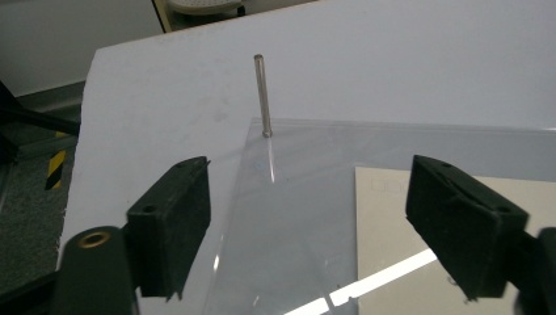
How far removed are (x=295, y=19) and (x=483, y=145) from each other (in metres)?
0.262

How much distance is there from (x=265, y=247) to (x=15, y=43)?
1405 mm

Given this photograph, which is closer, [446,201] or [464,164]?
[446,201]

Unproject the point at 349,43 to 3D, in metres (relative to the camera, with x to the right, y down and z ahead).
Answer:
(0.080, -0.127, 0.317)

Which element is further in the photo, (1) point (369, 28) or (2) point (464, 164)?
(1) point (369, 28)

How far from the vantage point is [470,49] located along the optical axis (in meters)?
0.297

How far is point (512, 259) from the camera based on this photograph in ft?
0.206

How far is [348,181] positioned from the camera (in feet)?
0.649

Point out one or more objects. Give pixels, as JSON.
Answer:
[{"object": "thin metal pin", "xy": [262, 95]}]

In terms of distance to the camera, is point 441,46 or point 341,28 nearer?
point 441,46

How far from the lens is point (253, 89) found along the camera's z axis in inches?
10.71

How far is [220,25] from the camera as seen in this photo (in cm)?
36.3

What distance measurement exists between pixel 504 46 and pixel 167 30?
1287 mm

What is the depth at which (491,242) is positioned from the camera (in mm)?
63

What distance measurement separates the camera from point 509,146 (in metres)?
0.210

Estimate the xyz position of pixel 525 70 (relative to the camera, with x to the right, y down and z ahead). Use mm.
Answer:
(235, -83, 269)

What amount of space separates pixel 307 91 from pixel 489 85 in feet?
0.543

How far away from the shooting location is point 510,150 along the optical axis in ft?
0.682
